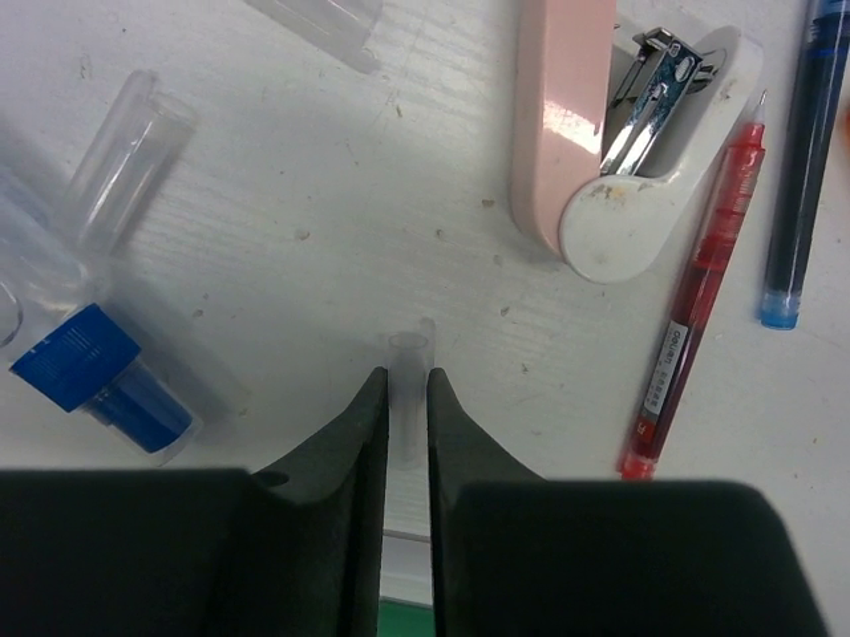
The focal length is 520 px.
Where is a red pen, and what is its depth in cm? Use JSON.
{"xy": [731, 199], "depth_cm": 14.3}
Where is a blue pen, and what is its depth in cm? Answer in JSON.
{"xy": [818, 72], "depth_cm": 13.5}
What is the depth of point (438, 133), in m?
0.133
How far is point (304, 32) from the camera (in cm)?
12.2
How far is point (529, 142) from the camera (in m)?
0.119
